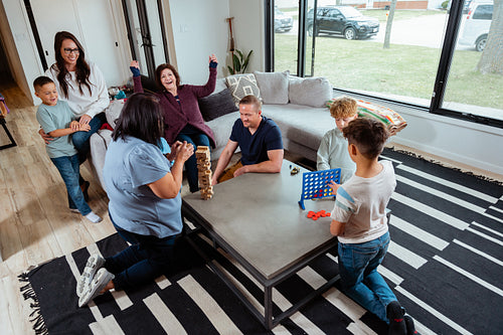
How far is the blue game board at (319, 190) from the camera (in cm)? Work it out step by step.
Opposite edges: (301, 182), (340, 182)
True span ≈ 21.2 cm
Span in the image = 340 - 301 = 39 px
Focal length ≈ 320 px
Depth = focal length * true span / span in the image = 320 * 21.2 / 39 = 173.9 cm
